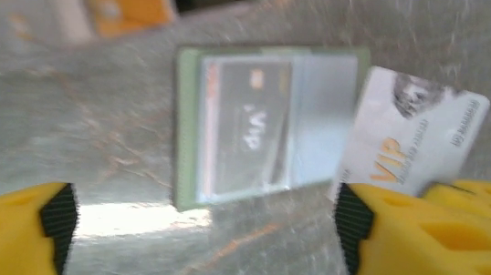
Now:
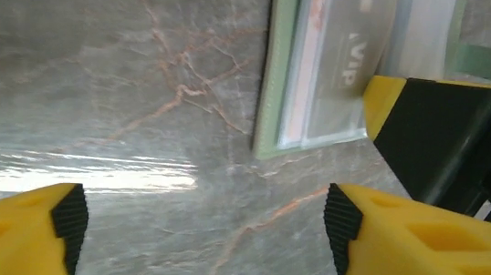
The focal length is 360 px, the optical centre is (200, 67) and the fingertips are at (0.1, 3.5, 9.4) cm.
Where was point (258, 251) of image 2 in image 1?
out of view
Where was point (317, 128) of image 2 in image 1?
[225, 186]
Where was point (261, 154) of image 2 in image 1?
[182, 208]
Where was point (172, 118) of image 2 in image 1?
[111, 184]
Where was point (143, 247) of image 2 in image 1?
out of view
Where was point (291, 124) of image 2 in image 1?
[204, 183]
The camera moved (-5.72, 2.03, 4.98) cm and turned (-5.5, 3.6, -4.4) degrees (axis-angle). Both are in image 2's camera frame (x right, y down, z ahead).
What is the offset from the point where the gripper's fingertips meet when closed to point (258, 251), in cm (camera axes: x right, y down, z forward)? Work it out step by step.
Match in image 1: out of view, so can't triangulate
Estimated depth ≈ 20.9 cm
Right of the camera = (x - centre x) · depth / focal length = (258 - 200) · 20.9 / 360 = 3.4 cm
Down from the camera = (y - centre y) · depth / focal length = (251 - 67) · 20.9 / 360 = 10.7 cm
Offset = (right, down, depth) - fingertips = (3.4, 10.7, 20.9) - (0.1, 3.5, 9.4) = (3.3, 7.2, 11.5) cm
Between the fingers? no
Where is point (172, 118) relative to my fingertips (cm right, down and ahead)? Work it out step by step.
Match in image 1: (111, 184)
Lens distortion: small
With the camera's turn undone = (111, 184) rotated by (5.5, -3.6, 4.4) degrees = (82, 141)
Shift in x = 82 - 172 = -90 px
Pixels from centre = 82 - 200 = -118 px
Depth = (focal length · move right - pixels from centre · move ahead) / shift = (360 · (-5.72) - (-118) · 4.98) / (-90) = (-2059.2 - (-587.64)) / (-90) = -1471.56 / (-90) = 16.4 cm
Right of the camera = (x - centre x) · depth / focal length = (172 - 200) · 16.4 / 360 = -1.3 cm
Down from the camera = (y - centre y) · depth / focal length = (118 - 67) · 16.4 / 360 = 2.3 cm
Offset = (right, down, depth) - fingertips = (-1.3, 2.3, 16.4) - (0.1, 3.5, 9.4) = (-1.4, -1.2, 7.0) cm
Between the fingers? no
